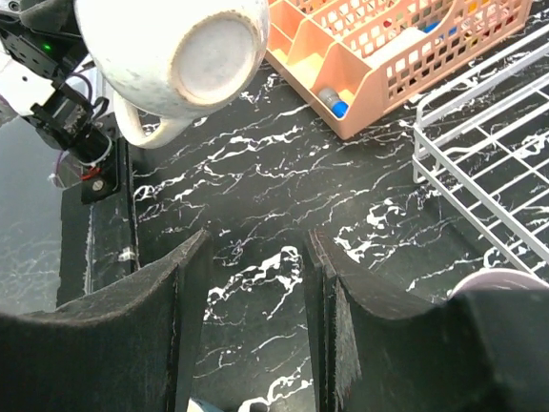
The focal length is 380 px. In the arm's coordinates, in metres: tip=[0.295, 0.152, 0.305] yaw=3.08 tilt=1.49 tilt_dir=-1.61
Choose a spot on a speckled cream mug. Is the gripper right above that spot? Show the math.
Speckled cream mug: at (174, 32)
Where the gripper would land: (346, 366)
Error right in the picture ≈ -0.025 m
Error up in the picture ≈ 0.082 m
Picture right, in the arm's axes = (cos(yaw), sin(yaw)) = (cos(3.08), sin(3.08)) = (-0.998, 0.062)
Picture up, in the arm's axes = (-sin(yaw), cos(yaw)) = (-0.062, -0.998)
Move = error right * picture right + error up * picture up = -0.025 * (-0.998, 0.062) + 0.082 * (-0.062, -0.998) = (0.020, -0.083) m
New position = tip + move = (0.295, 0.152) + (0.020, -0.083) = (0.315, 0.069) m
Length of the move = sqrt(0.020^2 + (-0.083)^2) = 0.085 m
Lined up (within 0.02 m)? 0.085 >= 0.02, so no
